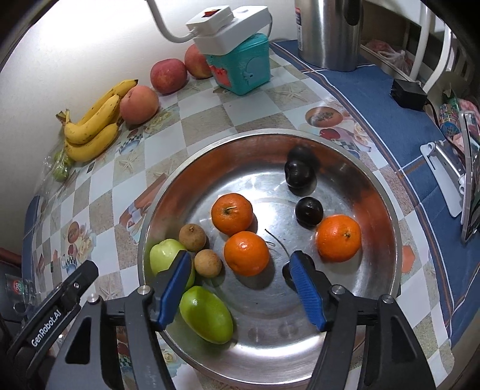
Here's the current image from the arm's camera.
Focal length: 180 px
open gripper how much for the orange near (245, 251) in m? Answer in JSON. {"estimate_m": 0.037}
